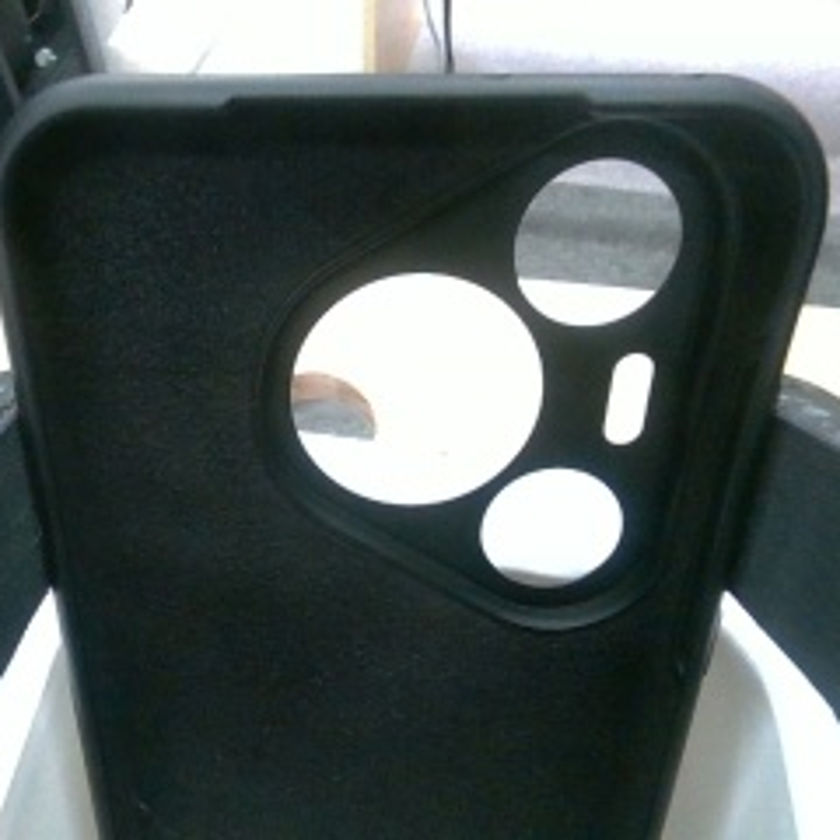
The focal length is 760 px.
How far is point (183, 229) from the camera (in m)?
0.077
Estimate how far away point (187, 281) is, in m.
0.079
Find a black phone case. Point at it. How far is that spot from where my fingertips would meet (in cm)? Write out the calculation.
Where the fingertips would meet: at (381, 463), depth ~ 11.2 cm
Black phone case: at (341, 691), depth ~ 9.6 cm
Forward = object depth - fingertip depth = 9.6 - 11.2 = -1.6 cm
Right of the fingertips ~ -0.6 cm
Down from the fingertips ~ 2.8 cm
Straight-line distance = sqrt(forward**2 + right**2 + down**2) = sqrt((-1.6)**2 + (-0.6)**2 + 2.8**2) = 3.3 cm
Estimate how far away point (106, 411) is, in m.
0.084
